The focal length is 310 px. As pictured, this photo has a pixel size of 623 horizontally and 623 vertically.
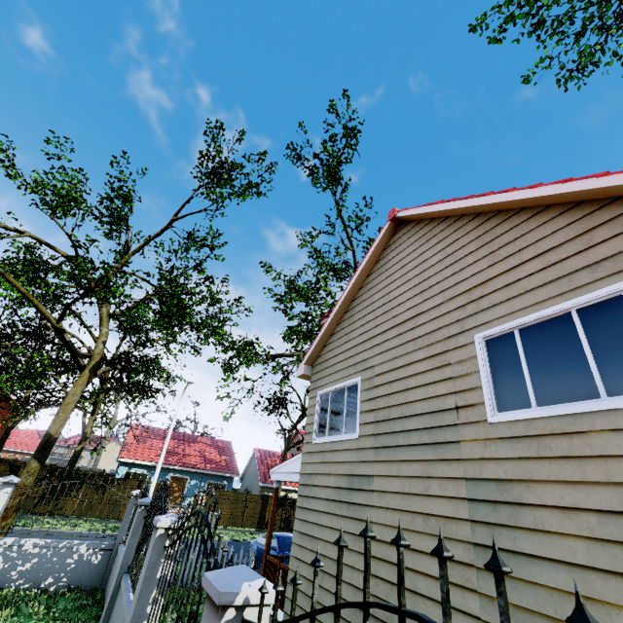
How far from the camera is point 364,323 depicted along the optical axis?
8109 mm

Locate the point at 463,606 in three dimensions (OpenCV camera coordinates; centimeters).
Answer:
(192, 373, 393)

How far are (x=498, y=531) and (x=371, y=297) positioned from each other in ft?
17.8

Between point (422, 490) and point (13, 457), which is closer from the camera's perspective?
point (422, 490)

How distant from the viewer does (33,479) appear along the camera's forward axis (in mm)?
10719

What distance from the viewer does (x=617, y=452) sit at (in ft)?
10.5

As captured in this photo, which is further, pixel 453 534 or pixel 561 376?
pixel 453 534

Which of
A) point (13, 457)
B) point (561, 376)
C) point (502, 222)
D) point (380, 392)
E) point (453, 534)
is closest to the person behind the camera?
point (561, 376)

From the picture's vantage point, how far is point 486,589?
3.79 meters

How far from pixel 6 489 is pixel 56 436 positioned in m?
3.24

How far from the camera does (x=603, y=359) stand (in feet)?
11.9

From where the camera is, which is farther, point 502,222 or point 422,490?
point 502,222

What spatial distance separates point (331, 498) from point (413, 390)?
317 cm

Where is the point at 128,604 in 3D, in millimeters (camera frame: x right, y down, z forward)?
(-3007, 4810, 5105)

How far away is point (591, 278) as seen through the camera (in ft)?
13.0

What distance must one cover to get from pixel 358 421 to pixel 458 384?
8.58 ft

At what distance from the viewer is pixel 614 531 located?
3.04 metres

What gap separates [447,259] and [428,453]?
367 cm

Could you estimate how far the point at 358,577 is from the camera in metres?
5.50

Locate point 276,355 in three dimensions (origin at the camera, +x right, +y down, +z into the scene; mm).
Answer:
(-2815, 3608, 25375)

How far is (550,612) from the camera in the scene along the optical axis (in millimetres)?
3229

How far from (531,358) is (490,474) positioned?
167 cm

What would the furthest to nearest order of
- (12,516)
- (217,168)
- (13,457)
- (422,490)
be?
(13,457), (217,168), (12,516), (422,490)
